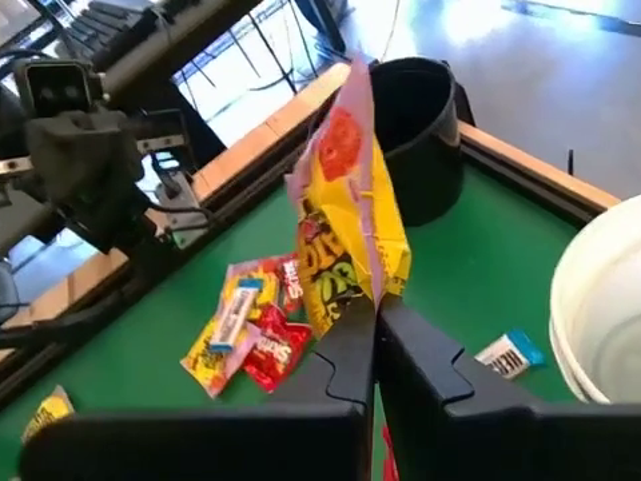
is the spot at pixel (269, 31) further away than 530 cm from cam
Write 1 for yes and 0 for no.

0

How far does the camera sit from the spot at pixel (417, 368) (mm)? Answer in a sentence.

In camera coordinates, the spot at pixel (417, 368) has a depth of 69 mm.

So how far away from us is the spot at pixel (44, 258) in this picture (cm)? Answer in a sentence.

The camera sees the spot at pixel (44, 258) at a depth of 265.9 cm.

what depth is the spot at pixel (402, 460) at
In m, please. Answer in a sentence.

The distance from the camera to the spot at pixel (402, 460) is 0.078 m.

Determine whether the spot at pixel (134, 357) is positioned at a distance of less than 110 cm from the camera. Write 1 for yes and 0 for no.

1

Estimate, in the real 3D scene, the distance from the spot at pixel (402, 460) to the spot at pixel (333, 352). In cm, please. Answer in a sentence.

Taking depth into account, the spot at pixel (402, 460) and the spot at pixel (333, 352) are 2.5 cm apart.

